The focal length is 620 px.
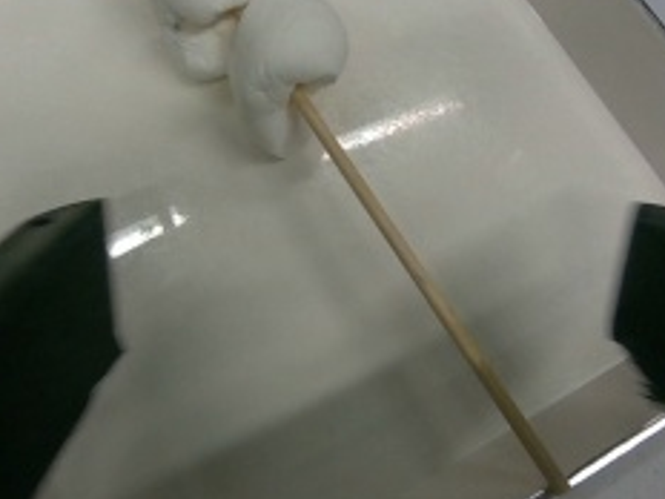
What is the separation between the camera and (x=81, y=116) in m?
0.125

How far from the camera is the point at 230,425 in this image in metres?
0.111

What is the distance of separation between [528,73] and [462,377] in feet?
0.228

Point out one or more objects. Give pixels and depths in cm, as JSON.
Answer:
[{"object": "wooden skewer", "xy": [419, 279], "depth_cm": 10.7}]

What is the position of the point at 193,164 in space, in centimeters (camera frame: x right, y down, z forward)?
(-2.8, -1.7, 12.4)

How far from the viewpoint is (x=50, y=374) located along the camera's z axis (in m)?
0.071

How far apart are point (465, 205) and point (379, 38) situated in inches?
1.68

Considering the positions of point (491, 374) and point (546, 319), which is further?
point (546, 319)

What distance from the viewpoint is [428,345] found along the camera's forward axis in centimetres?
11.9

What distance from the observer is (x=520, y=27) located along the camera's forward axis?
142 mm

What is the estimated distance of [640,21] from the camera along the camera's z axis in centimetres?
12.7

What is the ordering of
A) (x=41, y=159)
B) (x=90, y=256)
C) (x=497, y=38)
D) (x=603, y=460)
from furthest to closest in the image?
1. (x=497, y=38)
2. (x=41, y=159)
3. (x=603, y=460)
4. (x=90, y=256)

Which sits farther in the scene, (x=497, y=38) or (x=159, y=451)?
(x=497, y=38)

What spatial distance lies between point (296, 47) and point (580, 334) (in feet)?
0.249

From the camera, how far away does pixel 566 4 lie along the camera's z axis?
0.449ft

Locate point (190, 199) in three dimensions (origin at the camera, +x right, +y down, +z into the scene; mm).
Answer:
(-28, -10, 122)

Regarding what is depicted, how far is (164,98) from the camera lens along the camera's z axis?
128mm

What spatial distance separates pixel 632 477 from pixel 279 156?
8.9 centimetres
